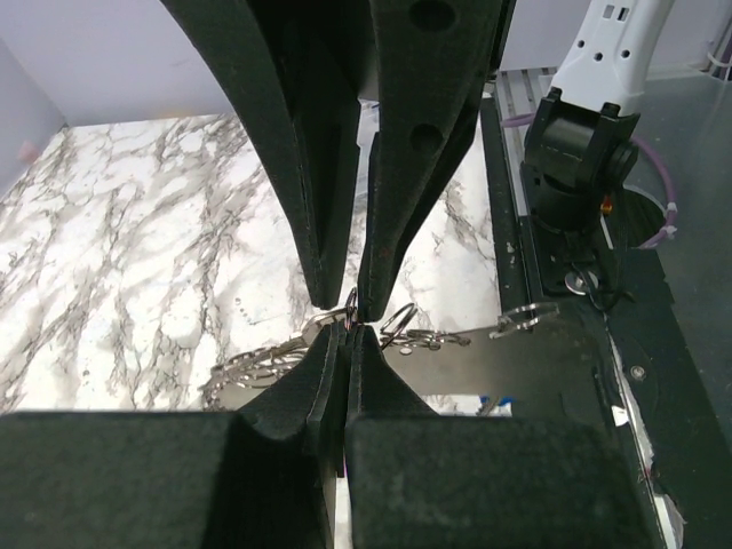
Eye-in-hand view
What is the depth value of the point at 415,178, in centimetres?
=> 11.4 centimetres
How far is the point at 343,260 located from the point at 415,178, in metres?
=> 0.059 metres
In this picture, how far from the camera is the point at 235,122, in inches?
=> 27.7 inches
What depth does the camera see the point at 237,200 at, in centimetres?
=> 58.6 centimetres
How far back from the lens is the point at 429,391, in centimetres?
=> 39.3 centimetres
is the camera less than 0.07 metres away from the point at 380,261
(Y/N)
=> N
